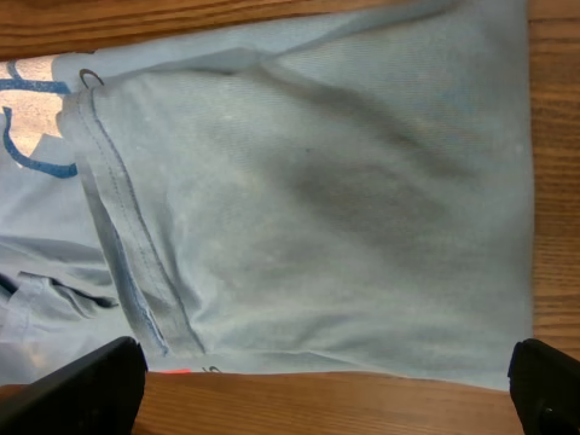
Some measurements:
1. Looking at this photo, what's the depth of the grey garment at pixel (307, 173)?
Options: 0.06 meters | 0.19 meters | 0.03 meters | 0.10 meters
0.19 meters
2. In the gripper's frame, what is the left/right and up/down move toward the grey garment at pixel (307, 173) in m? Roughly is fine.
Left: 0.01 meters / up: 0.01 meters.
